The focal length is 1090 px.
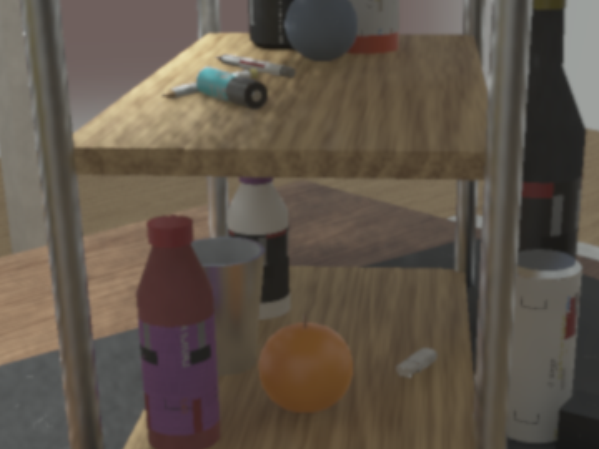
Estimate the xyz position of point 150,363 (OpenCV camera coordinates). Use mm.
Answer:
(-99, 93, 726)

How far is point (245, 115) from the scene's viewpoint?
2.241ft

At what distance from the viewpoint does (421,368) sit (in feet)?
2.799

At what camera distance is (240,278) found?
830mm

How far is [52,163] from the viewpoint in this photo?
60.3 cm

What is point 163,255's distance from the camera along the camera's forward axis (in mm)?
710

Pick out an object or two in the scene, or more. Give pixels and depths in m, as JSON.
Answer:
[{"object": "block", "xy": [591, 428], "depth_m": 0.735}, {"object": "battery", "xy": [232, 88], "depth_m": 0.702}, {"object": "plug", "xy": [416, 363], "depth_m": 0.852}]

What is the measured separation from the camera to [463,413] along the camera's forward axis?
788 millimetres

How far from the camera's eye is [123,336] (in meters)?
0.977

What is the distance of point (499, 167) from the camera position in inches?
22.69
